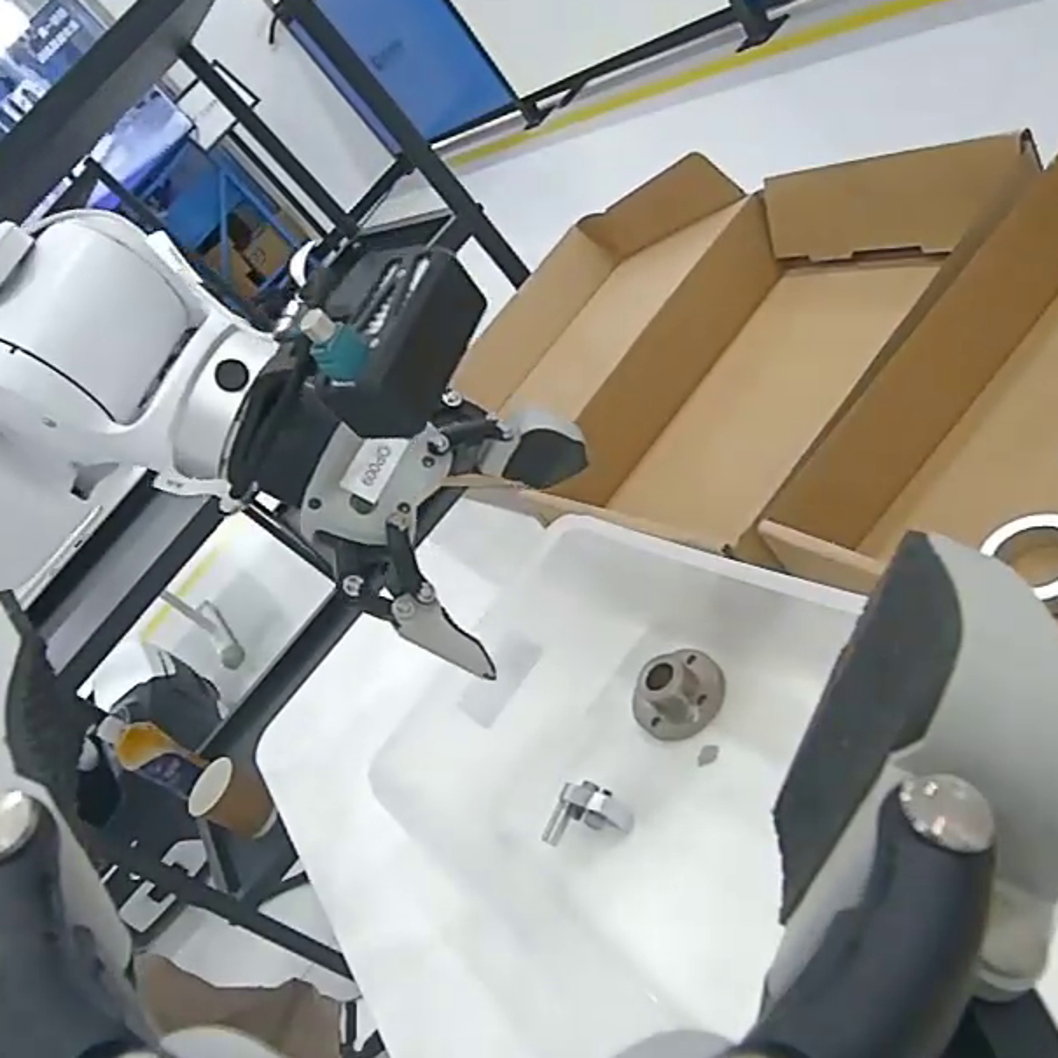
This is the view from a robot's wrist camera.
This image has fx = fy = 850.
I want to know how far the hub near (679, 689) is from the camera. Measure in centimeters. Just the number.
45

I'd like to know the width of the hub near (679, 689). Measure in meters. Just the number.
0.06

